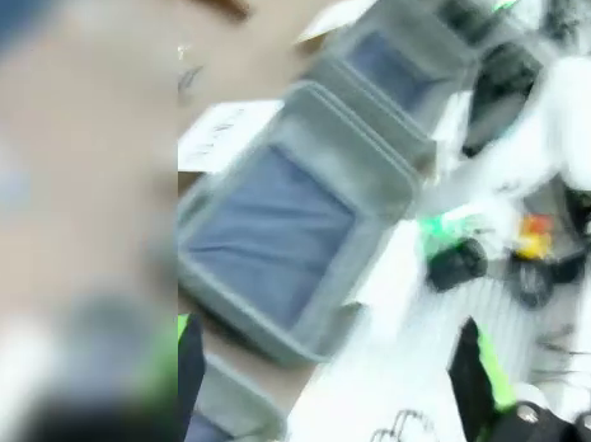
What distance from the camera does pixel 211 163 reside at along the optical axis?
46.5cm

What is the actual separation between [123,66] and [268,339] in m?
0.405

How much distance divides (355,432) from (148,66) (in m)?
0.621

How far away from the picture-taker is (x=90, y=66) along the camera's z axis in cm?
54.7

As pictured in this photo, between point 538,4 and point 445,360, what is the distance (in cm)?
175.2

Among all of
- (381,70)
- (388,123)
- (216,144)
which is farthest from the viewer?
(381,70)

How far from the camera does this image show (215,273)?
1.667 feet

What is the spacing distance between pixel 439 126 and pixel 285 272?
33.2 centimetres

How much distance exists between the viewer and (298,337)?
1.684 ft

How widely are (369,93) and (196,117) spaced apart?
23.8 centimetres

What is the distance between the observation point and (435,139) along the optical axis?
63.9 cm

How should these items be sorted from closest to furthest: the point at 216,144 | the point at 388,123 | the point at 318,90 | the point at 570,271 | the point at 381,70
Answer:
the point at 216,144, the point at 318,90, the point at 388,123, the point at 381,70, the point at 570,271

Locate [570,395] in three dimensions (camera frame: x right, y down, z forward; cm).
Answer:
(55.3, 35.3, 76.8)

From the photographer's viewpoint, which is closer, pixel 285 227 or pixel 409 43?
pixel 285 227

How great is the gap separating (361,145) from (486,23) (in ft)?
4.686

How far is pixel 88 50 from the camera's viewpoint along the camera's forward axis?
0.554m

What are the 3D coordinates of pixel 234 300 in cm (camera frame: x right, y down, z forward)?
(-5.7, 7.4, 42.2)

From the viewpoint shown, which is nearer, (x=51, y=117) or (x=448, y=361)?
(x=51, y=117)

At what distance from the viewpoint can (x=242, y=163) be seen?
1.884 ft

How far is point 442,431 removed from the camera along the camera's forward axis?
735 millimetres

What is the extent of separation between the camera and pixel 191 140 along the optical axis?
1.719 ft

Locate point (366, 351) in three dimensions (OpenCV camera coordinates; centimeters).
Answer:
(11.7, 21.5, 73.5)

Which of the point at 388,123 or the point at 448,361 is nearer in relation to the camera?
the point at 388,123
